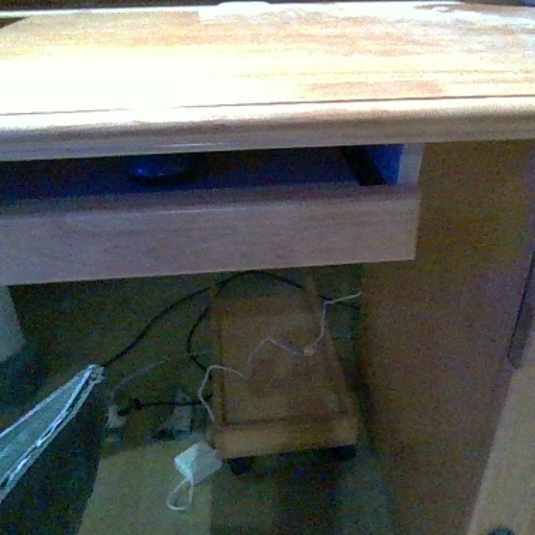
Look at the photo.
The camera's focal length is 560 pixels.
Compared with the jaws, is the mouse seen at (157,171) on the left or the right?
Left
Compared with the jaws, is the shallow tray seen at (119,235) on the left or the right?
Left
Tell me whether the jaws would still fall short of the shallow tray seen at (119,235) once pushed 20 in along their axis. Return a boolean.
False
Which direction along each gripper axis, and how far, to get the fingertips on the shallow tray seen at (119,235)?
Left by 11.3 cm; down by 9.0 cm; forward by 23.3 cm
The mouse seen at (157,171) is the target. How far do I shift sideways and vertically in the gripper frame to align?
Left by 9.0 cm; down by 5.7 cm
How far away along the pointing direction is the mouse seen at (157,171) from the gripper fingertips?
Around 25.7 cm
